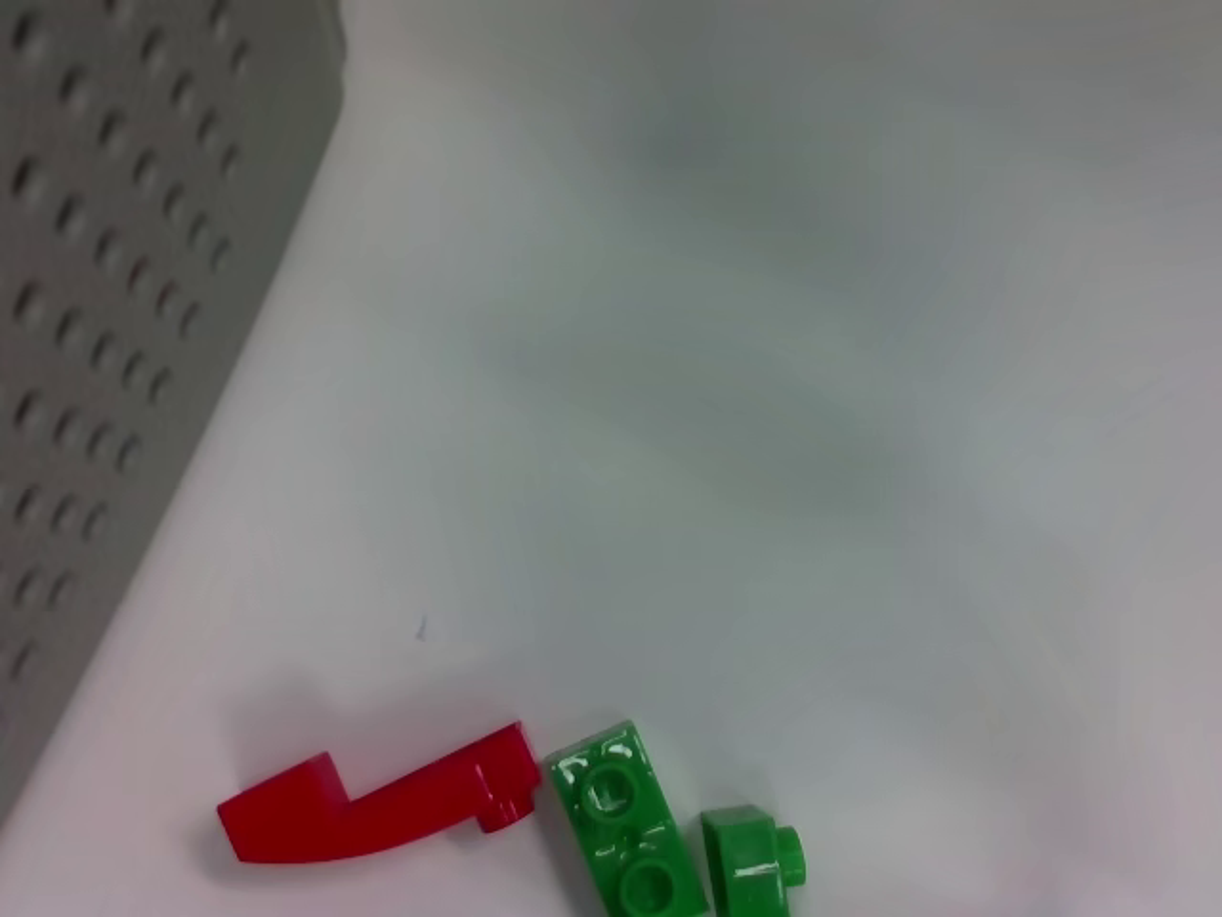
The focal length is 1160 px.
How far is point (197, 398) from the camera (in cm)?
17.9
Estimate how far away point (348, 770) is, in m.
0.194
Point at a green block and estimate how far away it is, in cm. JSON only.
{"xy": [613, 801], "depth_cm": 18.7}
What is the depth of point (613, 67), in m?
0.211
